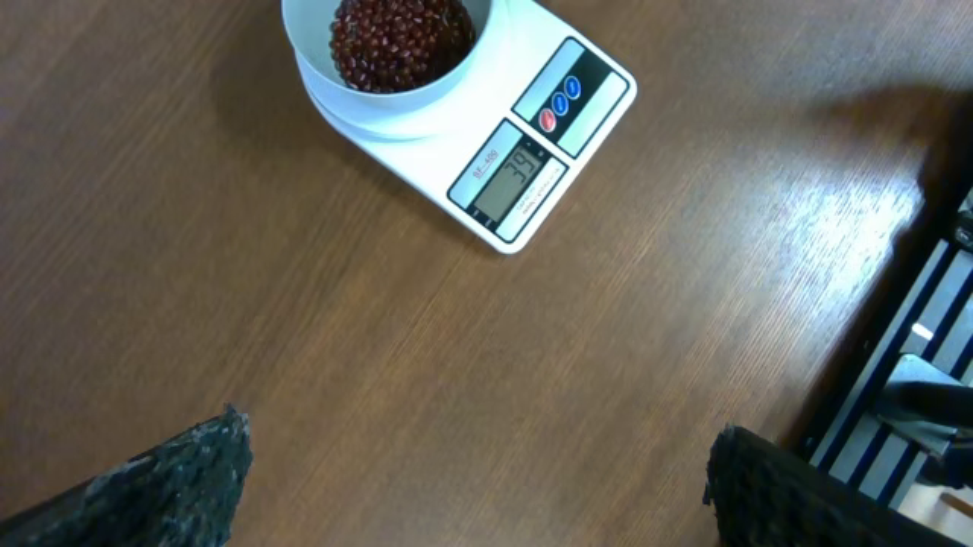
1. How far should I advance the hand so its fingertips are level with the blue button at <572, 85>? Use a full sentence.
Moving straight along its axis, the tool tip reaches the level of the blue button at <572, 85> after 29.0 cm.
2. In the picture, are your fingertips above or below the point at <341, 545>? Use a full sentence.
In the picture, the fingertips are above the point at <341, 545>.
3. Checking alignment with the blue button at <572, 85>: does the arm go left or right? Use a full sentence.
From the hand's current position, the blue button at <572, 85> is to the right.
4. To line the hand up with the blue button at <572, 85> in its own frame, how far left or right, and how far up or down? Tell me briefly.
You'd move 5.8 cm to the right and 4.0 cm up.
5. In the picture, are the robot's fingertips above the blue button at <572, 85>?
No.
